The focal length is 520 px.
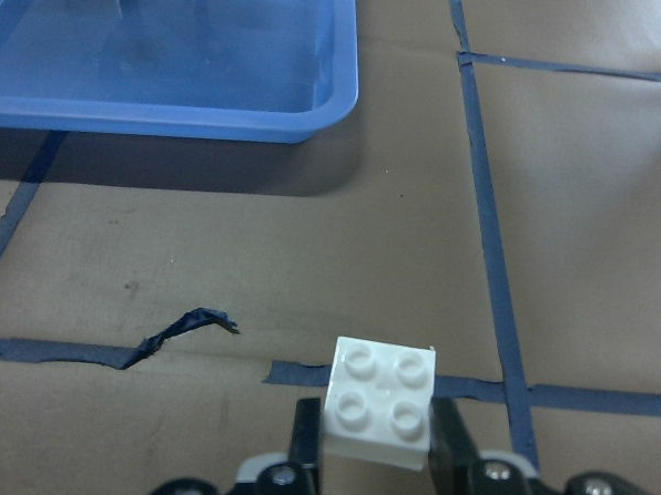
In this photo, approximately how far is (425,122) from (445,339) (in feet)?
0.482

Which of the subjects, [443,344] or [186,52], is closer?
[443,344]

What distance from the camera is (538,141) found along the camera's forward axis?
0.314m

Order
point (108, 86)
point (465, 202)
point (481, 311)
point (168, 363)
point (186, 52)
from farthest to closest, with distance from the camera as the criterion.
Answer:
1. point (186, 52)
2. point (108, 86)
3. point (465, 202)
4. point (481, 311)
5. point (168, 363)

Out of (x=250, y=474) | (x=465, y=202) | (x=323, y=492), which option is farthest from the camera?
(x=465, y=202)

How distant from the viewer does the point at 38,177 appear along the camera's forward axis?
0.881 ft

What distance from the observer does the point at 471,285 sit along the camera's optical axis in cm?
24.9

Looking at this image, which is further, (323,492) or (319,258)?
(319,258)

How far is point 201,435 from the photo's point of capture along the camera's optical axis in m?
0.199

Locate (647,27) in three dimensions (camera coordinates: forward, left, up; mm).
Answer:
(404, -252, 176)

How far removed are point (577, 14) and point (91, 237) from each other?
1.291 feet

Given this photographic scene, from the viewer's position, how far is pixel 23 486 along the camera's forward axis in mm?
185

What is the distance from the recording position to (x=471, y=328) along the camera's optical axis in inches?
9.24

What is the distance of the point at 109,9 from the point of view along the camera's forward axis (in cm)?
36.4

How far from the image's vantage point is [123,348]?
0.714 ft

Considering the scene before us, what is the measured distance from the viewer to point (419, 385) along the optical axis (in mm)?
156

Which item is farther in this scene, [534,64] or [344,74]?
[534,64]

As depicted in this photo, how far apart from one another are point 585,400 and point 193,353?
16.7 centimetres

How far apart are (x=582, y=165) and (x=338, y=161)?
14.5 centimetres

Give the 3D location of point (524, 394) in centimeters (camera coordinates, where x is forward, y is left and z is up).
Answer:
(21.8, -8.2, -6.3)

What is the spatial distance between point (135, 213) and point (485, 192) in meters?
0.186

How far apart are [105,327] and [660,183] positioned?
309 mm

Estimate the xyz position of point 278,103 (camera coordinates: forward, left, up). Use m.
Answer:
(0.316, 0.032, 0.088)
